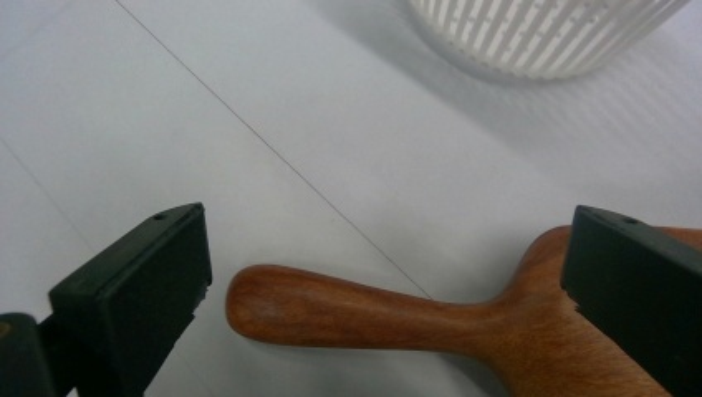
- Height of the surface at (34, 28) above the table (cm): 0.0
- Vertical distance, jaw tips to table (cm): 5.0
